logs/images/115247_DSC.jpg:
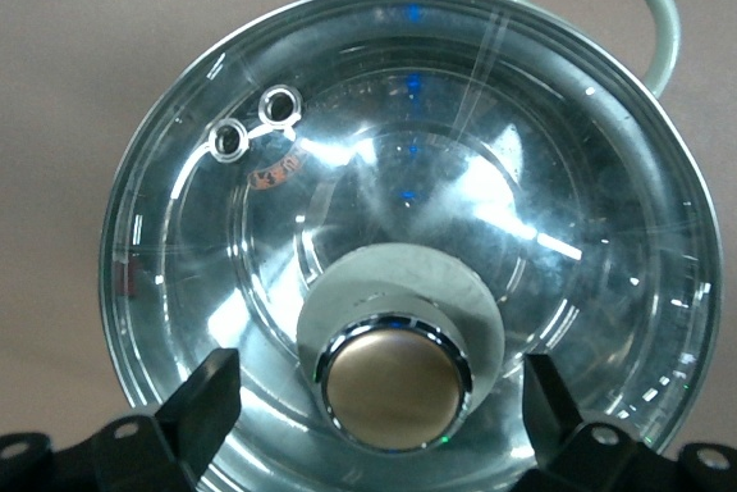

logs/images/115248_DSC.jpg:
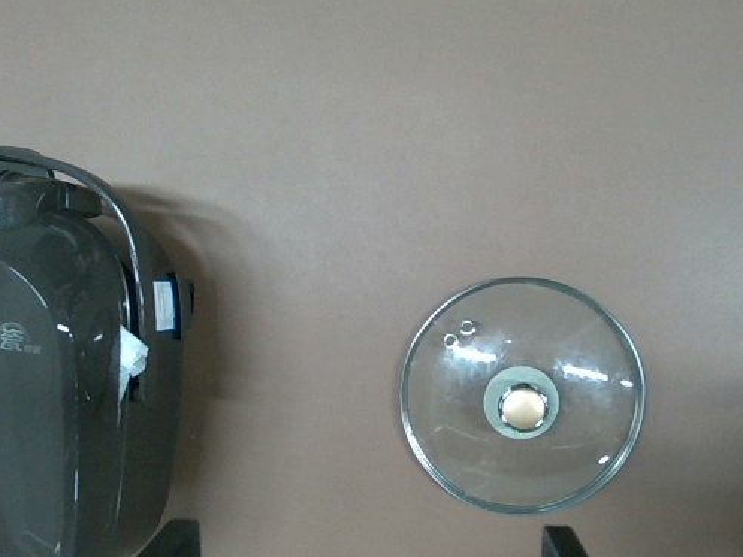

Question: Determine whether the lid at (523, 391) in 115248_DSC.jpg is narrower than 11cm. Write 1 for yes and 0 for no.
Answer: 0

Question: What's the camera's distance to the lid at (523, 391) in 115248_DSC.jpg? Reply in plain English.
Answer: Somewhere near 52.8cm.

